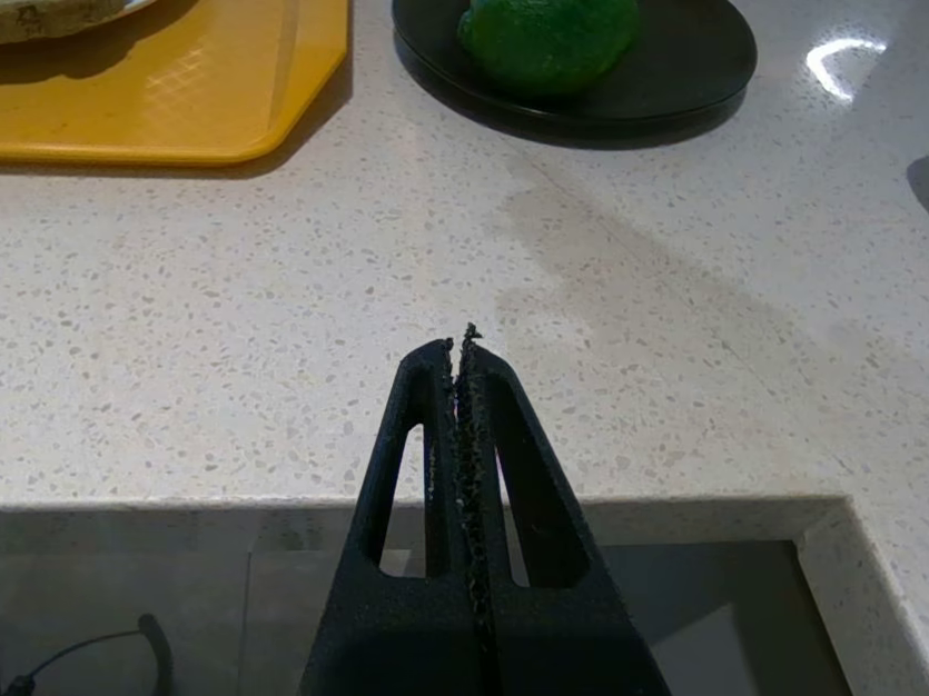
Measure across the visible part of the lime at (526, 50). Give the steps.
Real size ~ 7.6 cm
Opposite edges: (464, 50), (626, 50)
Size in the image = 626 - 464 = 162 px
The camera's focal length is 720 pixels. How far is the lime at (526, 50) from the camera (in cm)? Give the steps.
Distance from the camera = focal length * real size / size in the image = 720 * 7.6 / 162 = 33.8 cm
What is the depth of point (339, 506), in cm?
23.6
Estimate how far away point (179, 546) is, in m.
0.25
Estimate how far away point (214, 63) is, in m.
0.36
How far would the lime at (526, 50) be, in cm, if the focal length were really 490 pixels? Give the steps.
Distance from the camera = focal length * real size / size in the image = 490 * 7.6 / 162 = 23.0 cm
